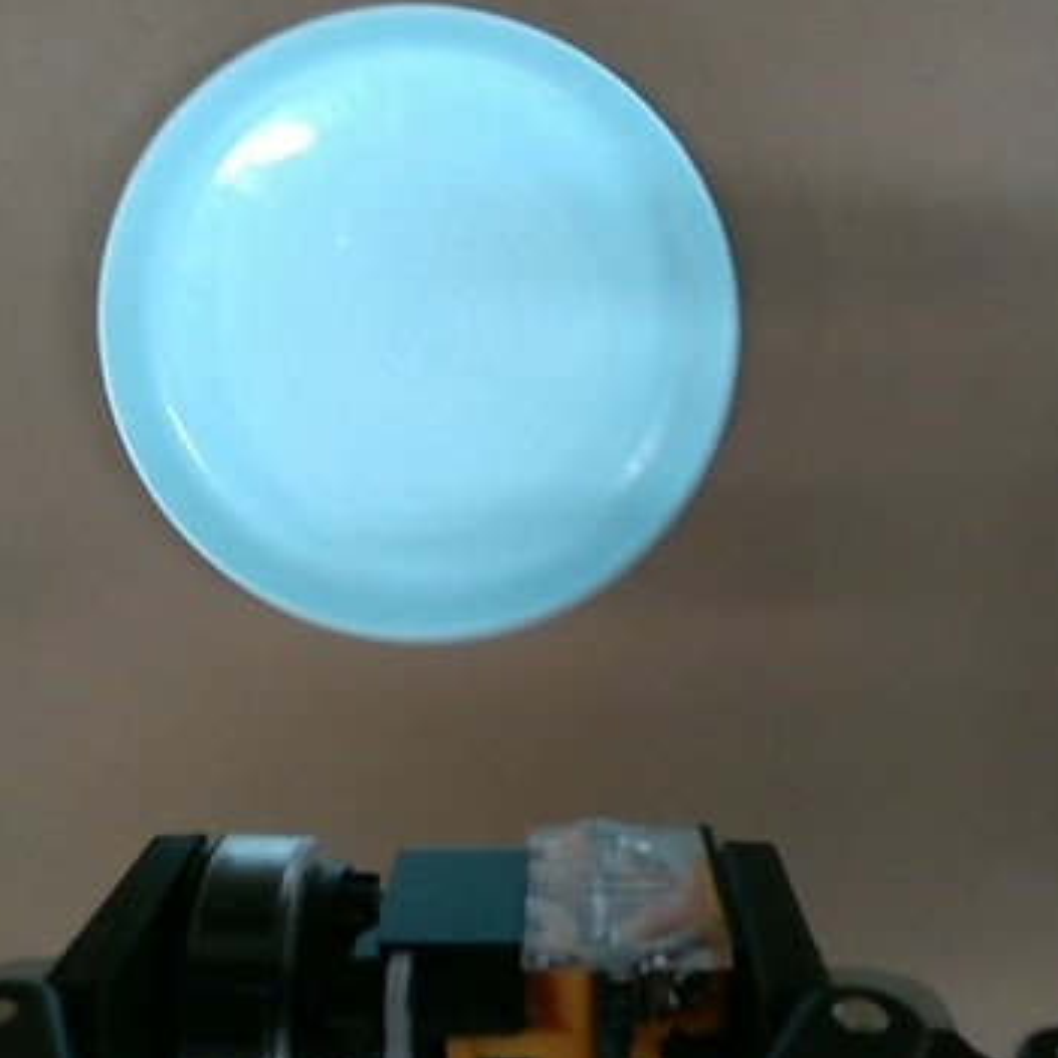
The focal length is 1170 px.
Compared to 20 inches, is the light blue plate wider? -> no
